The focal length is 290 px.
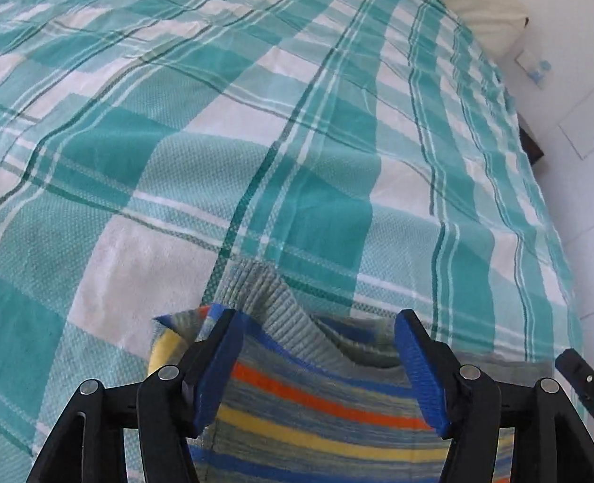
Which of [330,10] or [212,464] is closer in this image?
[212,464]

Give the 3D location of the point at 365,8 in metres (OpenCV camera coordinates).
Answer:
(0.195, -0.708, 0.658)

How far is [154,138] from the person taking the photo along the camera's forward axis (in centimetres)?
19.1

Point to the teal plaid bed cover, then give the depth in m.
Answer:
(179, 139), 0.199 m

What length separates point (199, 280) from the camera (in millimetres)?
168

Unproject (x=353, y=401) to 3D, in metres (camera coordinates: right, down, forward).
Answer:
(0.035, 0.103, 0.166)

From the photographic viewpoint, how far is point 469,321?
234 mm

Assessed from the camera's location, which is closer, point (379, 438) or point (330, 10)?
point (379, 438)

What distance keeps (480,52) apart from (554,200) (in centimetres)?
86.9

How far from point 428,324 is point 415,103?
42.4 centimetres

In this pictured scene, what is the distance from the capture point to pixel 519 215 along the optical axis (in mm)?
403

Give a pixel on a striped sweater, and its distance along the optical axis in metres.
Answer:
(321,436), 0.149 metres

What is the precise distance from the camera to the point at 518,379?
21.4 centimetres

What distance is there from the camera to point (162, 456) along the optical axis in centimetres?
4.4

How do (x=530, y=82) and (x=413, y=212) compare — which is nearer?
(x=413, y=212)

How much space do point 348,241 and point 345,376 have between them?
0.323 feet

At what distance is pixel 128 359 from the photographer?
0.437ft

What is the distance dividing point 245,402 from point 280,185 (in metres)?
0.151

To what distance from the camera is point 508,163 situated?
0.525 m
